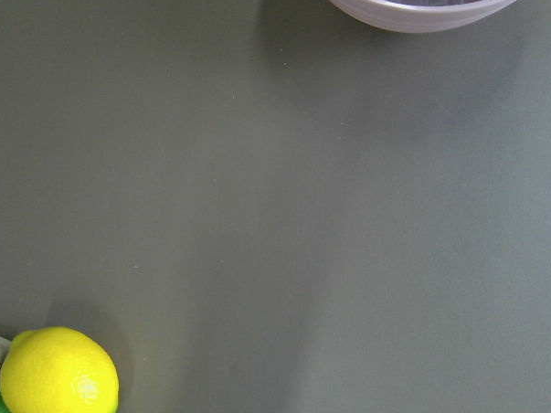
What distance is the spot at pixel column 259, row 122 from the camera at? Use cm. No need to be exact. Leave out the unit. 34
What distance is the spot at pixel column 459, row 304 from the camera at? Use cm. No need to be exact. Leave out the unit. 31
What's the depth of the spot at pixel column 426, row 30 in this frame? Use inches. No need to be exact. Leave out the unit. 10
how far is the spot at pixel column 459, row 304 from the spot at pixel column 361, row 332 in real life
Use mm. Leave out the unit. 76
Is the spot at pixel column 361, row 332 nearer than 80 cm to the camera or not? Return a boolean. True
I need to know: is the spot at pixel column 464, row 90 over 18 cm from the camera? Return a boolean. True
